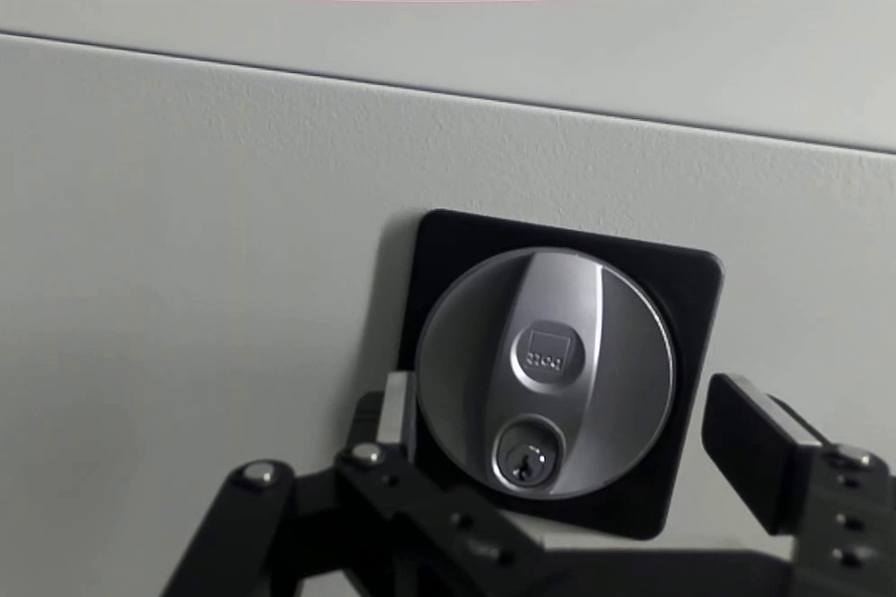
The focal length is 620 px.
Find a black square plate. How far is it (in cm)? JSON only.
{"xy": [687, 270], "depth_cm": 17.2}
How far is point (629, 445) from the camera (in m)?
0.177
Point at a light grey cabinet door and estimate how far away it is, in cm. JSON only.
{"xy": [141, 270], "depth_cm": 20.1}
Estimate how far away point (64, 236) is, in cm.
20.4
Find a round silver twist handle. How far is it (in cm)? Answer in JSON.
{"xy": [546, 371], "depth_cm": 17.1}
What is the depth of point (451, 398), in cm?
18.3
